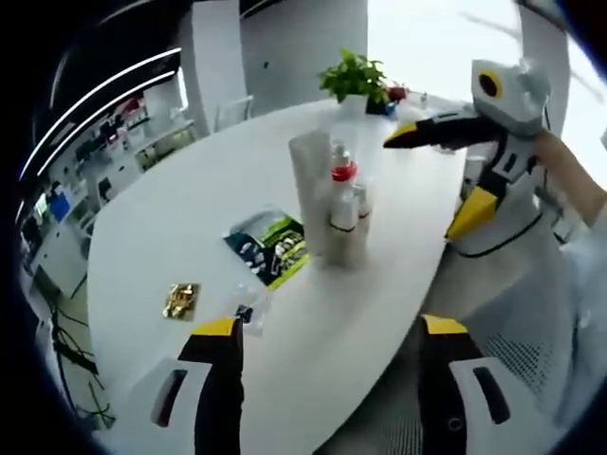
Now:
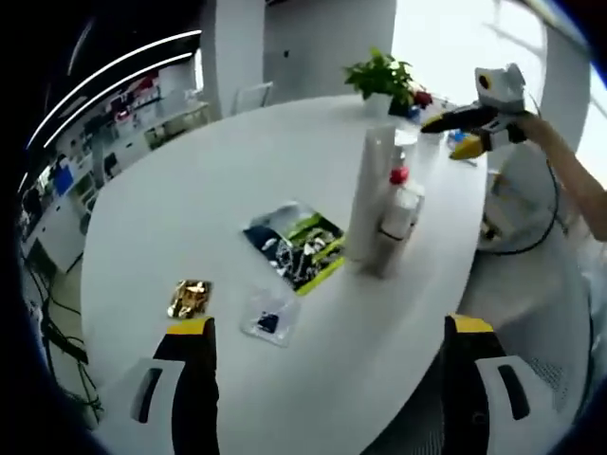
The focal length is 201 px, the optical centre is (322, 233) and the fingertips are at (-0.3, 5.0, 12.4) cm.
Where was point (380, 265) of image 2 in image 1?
[341, 257]
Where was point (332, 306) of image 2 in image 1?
[299, 297]
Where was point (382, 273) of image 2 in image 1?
[345, 264]
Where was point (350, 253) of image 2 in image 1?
[310, 248]
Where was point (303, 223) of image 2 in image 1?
[275, 226]
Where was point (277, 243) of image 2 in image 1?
[252, 246]
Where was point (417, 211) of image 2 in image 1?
[365, 204]
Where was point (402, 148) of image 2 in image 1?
[344, 147]
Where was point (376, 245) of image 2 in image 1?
[331, 239]
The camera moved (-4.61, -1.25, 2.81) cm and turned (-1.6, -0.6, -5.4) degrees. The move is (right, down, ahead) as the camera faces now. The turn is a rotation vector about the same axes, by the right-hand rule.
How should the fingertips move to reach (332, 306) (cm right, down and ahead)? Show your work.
Match in image 1: (299, 297)
Lens distortion: small
Without the rotation = (299, 297) rotated by (1.6, 0.6, 5.4) degrees = (296, 288)
Shift in x = 296 − 332 = -36 px
Pixels from centre = 296 − 322 = -26 px
Depth = (focal length × move right − pixels from centre × move ahead) ÷ shift = (201 × (-4.61) − (-26) × 2.81) ÷ (-36) = (-926.61 − (-73.06)) ÷ (-36) = -853.55 ÷ (-36) = 23.7 cm
Right of the camera ≈ 1.2 cm
Down from the camera ≈ 9.1 cm
Offset = (right, down, depth) − fingertips = (1.2, 9.1, 23.7) − (-0.3, 5.0, 12.4) = (1.5, 4.1, 11.3) cm
Between the fingers? no
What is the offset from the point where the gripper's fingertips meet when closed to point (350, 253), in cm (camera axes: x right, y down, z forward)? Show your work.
Match in image 1: (310, 248)
Lens distortion: small
Without the rotation = (310, 248) rotated by (1.6, 0.6, 5.4) degrees = (311, 241)
Shift in x = 311 − 350 = -39 px
Pixels from centre = 311 − 322 = -11 px
Depth = (focal length × move right − pixels from centre × move ahead) ÷ shift = (201 × (-4.61) − (-11) × 2.81) ÷ (-39) = (-926.61 − (-30.91)) ÷ (-39) = -895.7 ÷ (-39) = 23.0 cm
Right of the camera = (x − centre x) × depth ÷ focal length = (350 − 322) × 23.0 ÷ 201 = 3.2 cm
Down from the camera = (y − centre y) × depth ÷ focal length = (253 − 233) × 23.0 ÷ 201 = 2.3 cm
Offset = (right, down, depth) − fingertips = (3.2, 2.3, 23.0) − (-0.3, 5.0, 12.4) = (3.5, -2.7, 10.6) cm
Between the fingers? no
